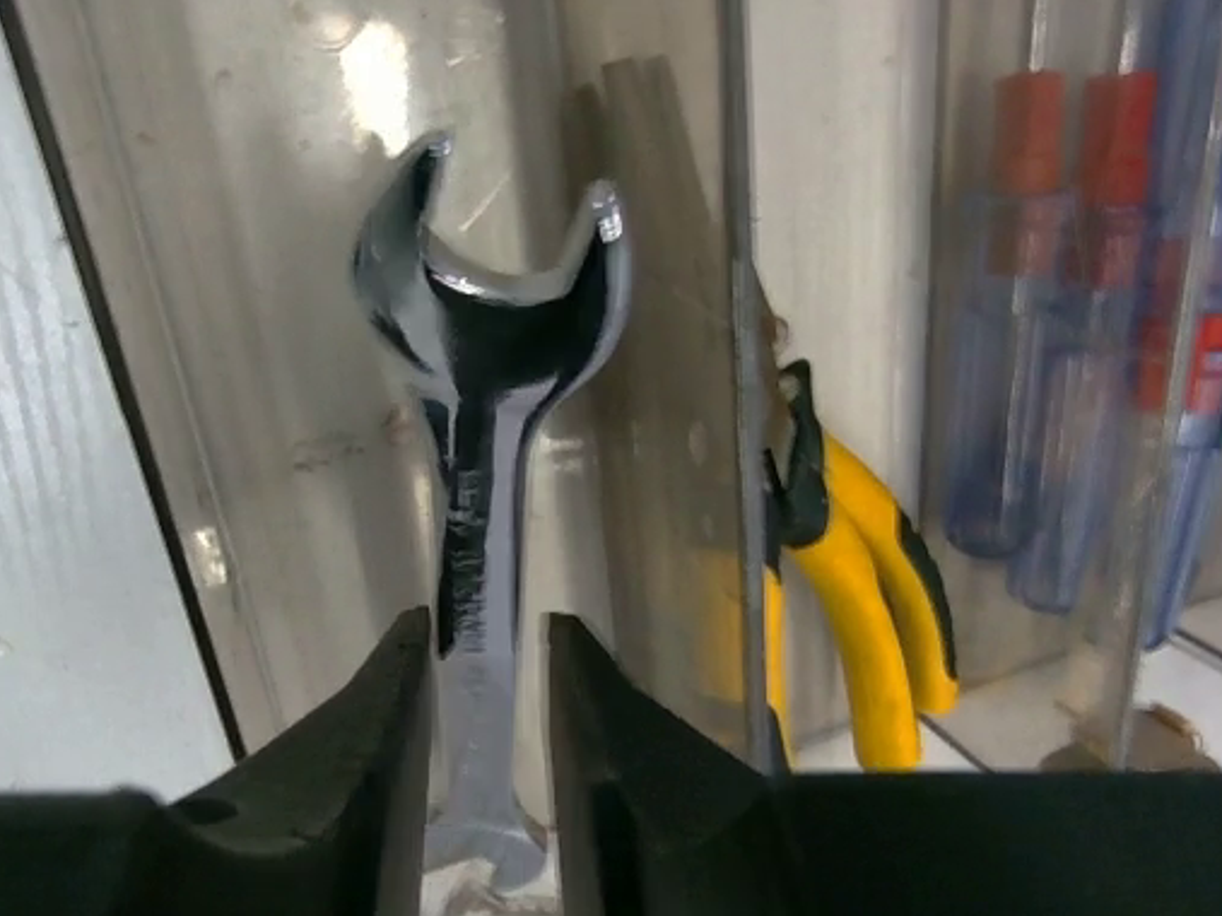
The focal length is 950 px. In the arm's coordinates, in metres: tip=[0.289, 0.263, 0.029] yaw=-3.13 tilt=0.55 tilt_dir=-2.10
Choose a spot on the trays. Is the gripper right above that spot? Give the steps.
Trays: at (348, 71)
Where the gripper would land: (485, 632)
Error right in the picture ≈ -0.010 m
Error up in the picture ≈ 0.083 m
Picture right, in the arm's axes = (cos(yaw), sin(yaw)) = (cos(-3.13), sin(-3.13)) = (-1.000, -0.012)
Picture up, in the arm's axes = (-sin(yaw), cos(yaw)) = (0.012, -1.000)
Move = error right × picture right + error up × picture up = -0.010 × (-1.000, -0.012) + 0.083 × (0.012, -1.000) = (0.011, -0.083) m
New position = tip + move = (0.289, 0.263) + (0.011, -0.083) = (0.300, 0.180) m
Distance to move = √(0.011² + (-0.083)²) = 0.084 m
Lined up (within 0.02 m)? 0.084 ≥ 0.02, so no
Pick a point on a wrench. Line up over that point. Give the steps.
Wrench: at (483, 456)
Where the gripper would land: (485, 632)
Error right in the picture ≈ -0.005 m
Error up in the picture ≈ 0.036 m
Picture right, in the arm's axes = (cos(yaw), sin(yaw)) = (cos(-3.13), sin(-3.13)) = (-1.000, -0.012)
Picture up, in the arm's axes = (-sin(yaw), cos(yaw)) = (0.012, -1.000)
Move = error right × picture right + error up × picture up = -0.005 × (-1.000, -0.012) + 0.036 × (0.012, -1.000) = (0.005, -0.036) m
New position = tip + move = (0.289, 0.263) + (0.005, -0.036) = (0.294, 0.227) m
Distance to move = √(0.005² + (-0.036)²) = 0.036 m
Lined up before moving (within 0.02 m)? 0.036 ≥ 0.02, so no
